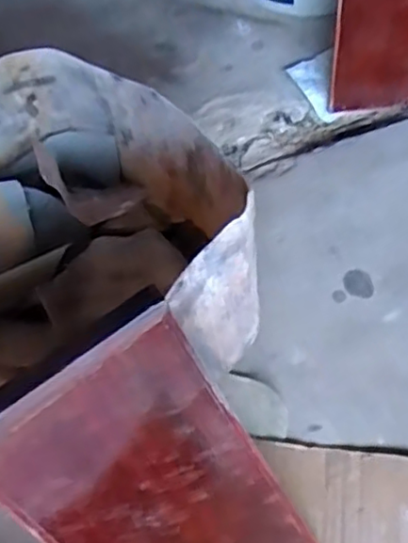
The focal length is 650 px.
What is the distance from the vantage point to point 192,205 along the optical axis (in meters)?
0.487

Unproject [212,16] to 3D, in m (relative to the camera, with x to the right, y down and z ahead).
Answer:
(0.008, -0.256, 0.630)

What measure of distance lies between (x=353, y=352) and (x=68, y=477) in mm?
261

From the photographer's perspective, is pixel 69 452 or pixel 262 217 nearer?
pixel 69 452

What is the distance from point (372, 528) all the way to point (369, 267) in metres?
0.194

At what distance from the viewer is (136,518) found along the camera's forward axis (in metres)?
0.366

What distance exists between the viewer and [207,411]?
0.357 meters

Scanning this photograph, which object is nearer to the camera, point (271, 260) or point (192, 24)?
point (271, 260)

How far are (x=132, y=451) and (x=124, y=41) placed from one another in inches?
17.43

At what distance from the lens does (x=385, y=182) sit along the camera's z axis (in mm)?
561

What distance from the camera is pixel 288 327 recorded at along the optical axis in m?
0.524

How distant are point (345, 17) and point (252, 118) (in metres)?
0.125

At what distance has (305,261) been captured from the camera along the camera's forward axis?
0.537m

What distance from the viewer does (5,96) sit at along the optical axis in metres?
0.442

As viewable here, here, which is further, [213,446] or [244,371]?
[244,371]

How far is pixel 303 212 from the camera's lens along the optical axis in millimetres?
557

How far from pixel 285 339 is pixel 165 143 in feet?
0.605

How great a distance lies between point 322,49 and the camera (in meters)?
0.607

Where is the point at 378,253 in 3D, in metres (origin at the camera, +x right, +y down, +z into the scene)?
(0.145, -0.015, 0.536)

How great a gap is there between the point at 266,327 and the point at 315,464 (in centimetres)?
10.8

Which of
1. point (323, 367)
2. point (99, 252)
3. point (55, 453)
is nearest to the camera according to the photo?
point (55, 453)

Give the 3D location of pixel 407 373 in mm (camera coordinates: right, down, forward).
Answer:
(157, 78, 504)

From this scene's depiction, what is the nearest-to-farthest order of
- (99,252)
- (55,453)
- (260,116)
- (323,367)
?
(55,453) → (99,252) → (323,367) → (260,116)
